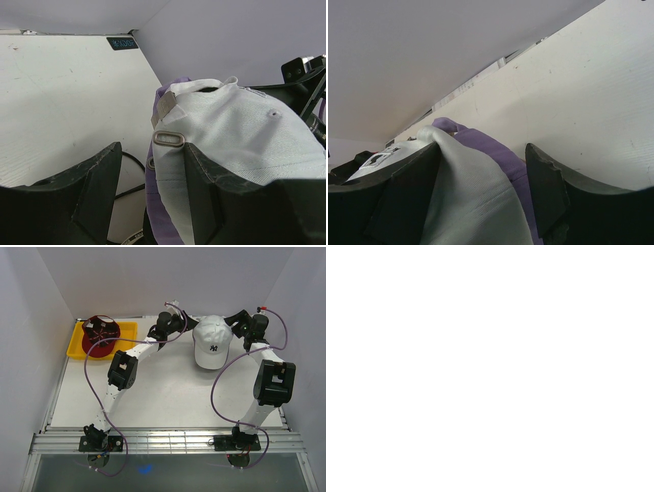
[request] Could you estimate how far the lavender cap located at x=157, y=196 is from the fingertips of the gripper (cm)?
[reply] 4.0 centimetres
